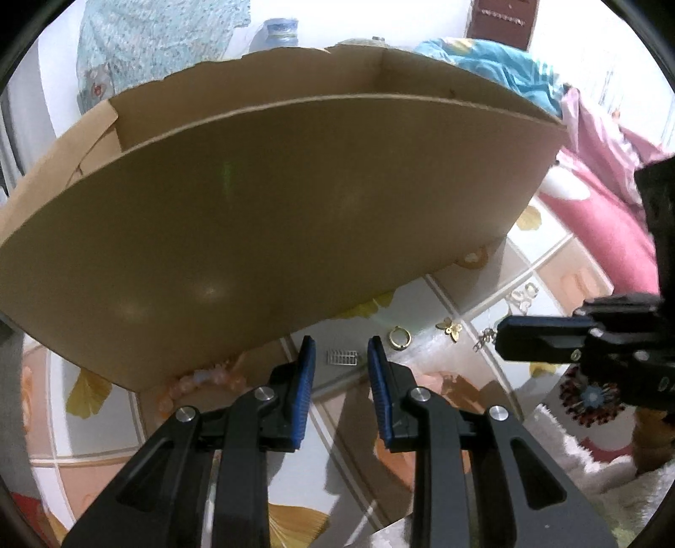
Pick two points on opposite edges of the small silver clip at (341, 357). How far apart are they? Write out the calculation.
True size ≈ 1.6 cm
Edge pixels: (326, 357), (358, 358)
Size in pixels = √((358 - 326)² + (358 - 357)²) = 32 px
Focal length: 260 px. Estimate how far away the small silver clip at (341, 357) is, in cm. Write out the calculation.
Depth = focal length × true size / size in pixels = 260 × 1.6 / 32 = 13.0 cm
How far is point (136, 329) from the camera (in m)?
0.067
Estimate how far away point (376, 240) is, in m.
0.096
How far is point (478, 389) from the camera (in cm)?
12.0
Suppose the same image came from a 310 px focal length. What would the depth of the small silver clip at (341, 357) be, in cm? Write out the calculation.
Depth = focal length × true size / size in pixels = 310 × 1.6 / 32 = 15.5 cm
